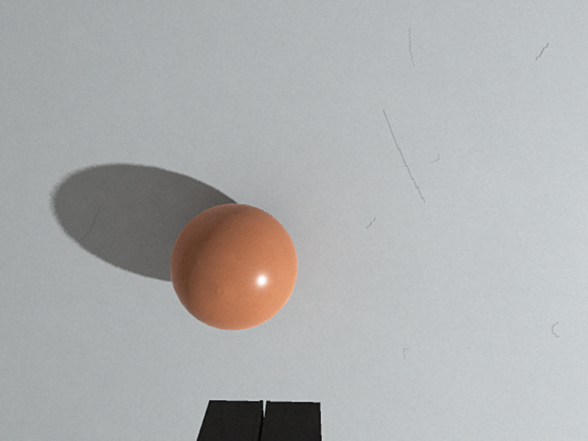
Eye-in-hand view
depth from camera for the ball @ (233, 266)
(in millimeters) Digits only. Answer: 190
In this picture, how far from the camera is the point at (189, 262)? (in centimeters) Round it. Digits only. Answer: 19
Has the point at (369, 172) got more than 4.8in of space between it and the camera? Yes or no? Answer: Yes.
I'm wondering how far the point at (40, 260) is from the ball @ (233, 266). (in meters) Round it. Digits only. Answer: 0.13
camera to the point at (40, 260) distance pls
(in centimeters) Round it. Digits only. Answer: 26
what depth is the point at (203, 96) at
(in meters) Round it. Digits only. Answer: 0.23
